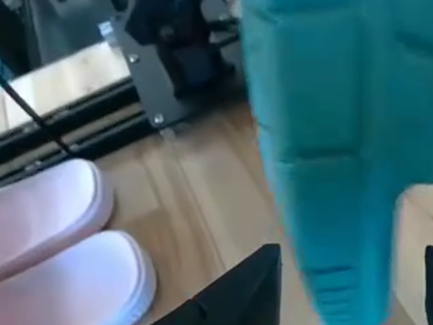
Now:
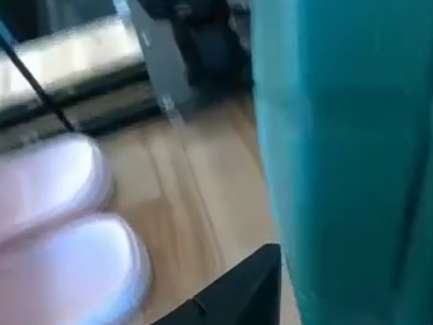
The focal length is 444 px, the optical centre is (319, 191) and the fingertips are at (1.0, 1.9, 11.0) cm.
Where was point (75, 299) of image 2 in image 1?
[89, 308]
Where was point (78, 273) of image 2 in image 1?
[90, 286]
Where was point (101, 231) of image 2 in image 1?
[108, 245]
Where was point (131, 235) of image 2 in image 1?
[135, 246]
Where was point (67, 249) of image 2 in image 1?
[79, 264]
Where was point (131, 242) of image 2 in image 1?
[136, 252]
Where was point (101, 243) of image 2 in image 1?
[109, 256]
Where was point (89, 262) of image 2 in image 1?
[100, 274]
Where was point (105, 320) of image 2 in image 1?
out of view
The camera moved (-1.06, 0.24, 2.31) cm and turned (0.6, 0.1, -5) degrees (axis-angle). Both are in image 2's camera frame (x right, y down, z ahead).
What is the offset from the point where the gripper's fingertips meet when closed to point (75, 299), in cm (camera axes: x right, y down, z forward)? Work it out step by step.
Match in image 1: (89, 308)
Lens distortion: small
Corrected for the turn = (89, 308) rotated by (-0.6, -0.1, 5) degrees = (78, 292)
Disparity in y = 292 - 299 = -7 px, too small to triangulate
Depth by eye ≈ 28.2 cm
Right of the camera ≈ -15.7 cm
Down from the camera ≈ 7.0 cm
Offset = (right, down, depth) - fingertips = (-15.7, 7.0, 28.2) - (1.0, 1.9, 11.0) = (-16.7, 5.1, 17.2) cm
Between the fingers? no
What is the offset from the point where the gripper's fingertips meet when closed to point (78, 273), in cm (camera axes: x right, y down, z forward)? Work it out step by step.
Match in image 1: (90, 286)
Lens distortion: small
Corrected for the turn = (90, 286) rotated by (-0.6, -0.1, 5) degrees = (81, 271)
Disparity in x = 81 - 78 = 3 px, too small to triangulate
Depth by eye ≈ 29.1 cm
Right of the camera ≈ -16.0 cm
Down from the camera ≈ 5.5 cm
Offset = (right, down, depth) - fingertips = (-16.0, 5.5, 29.1) - (1.0, 1.9, 11.0) = (-17.0, 3.6, 18.1) cm
Between the fingers? no
